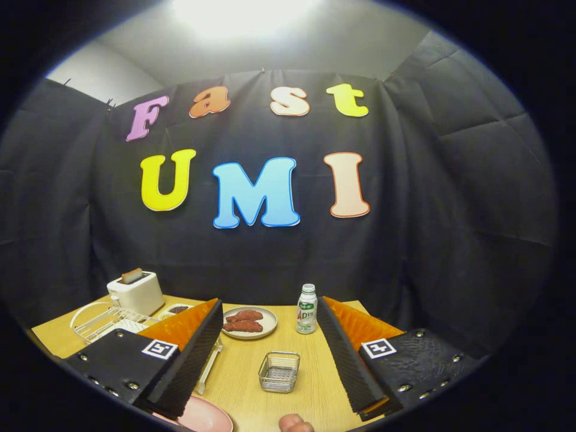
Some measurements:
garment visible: No.
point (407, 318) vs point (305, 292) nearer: Point (305, 292).
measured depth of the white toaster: 47.1 cm.
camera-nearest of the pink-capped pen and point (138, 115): Not visible.
